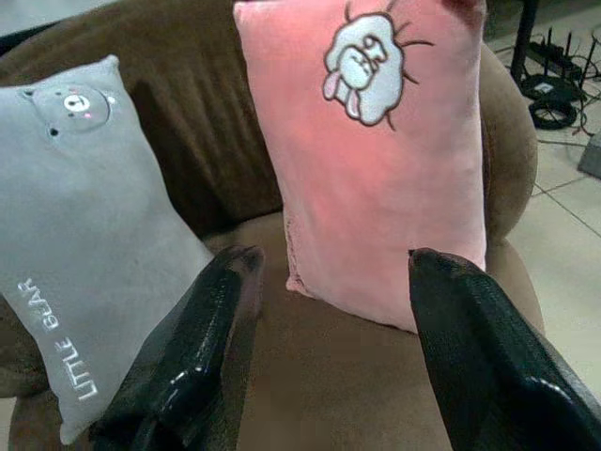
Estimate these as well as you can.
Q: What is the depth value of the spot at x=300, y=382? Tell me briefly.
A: Close to 45.8 centimeters.
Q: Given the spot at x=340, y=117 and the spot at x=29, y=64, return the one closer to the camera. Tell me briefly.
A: The spot at x=340, y=117 is in front.
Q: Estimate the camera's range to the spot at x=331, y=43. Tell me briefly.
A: I'd say 31.7 centimeters.
